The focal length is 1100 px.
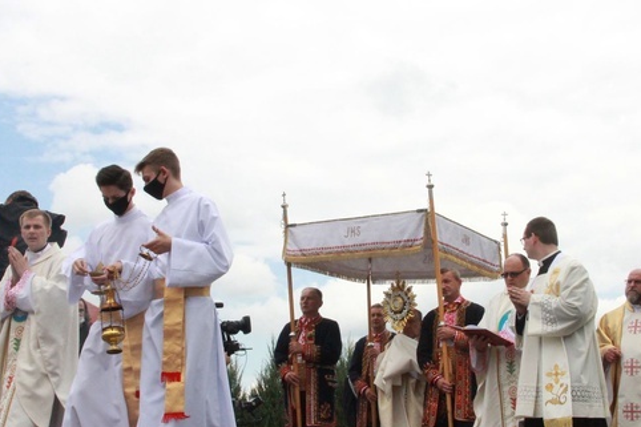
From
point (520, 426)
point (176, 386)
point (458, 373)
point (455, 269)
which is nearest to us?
point (176, 386)

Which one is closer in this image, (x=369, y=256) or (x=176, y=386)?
(x=176, y=386)

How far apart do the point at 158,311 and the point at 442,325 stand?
3.76 meters

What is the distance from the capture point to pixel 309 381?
36.9 feet

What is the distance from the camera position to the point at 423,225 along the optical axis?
1095cm

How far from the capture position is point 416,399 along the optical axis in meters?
10.9

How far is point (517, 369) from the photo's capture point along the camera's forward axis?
9.17 meters

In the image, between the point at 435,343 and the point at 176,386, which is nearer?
the point at 176,386

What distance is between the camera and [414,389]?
1093 cm

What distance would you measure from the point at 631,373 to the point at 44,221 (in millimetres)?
4964

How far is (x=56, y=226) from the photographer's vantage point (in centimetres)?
1019

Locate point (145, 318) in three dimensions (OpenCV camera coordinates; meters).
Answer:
(-1.11, 0.67, 7.02)

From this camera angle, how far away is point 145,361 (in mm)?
6865

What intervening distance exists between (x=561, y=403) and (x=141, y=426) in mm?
2815

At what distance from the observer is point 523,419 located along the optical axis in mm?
7891

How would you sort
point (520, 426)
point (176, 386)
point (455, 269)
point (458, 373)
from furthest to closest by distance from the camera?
point (455, 269)
point (458, 373)
point (520, 426)
point (176, 386)

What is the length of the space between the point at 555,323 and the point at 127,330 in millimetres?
2908

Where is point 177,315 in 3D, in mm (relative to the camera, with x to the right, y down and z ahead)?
(-887, 637, 6858)

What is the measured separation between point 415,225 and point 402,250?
286 mm

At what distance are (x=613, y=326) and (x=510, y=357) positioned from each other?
3.13ft

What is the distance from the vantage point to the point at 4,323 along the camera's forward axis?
8.72m

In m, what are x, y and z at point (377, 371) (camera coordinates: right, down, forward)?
(0.57, 1.60, 11.06)

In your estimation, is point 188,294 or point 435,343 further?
point 435,343
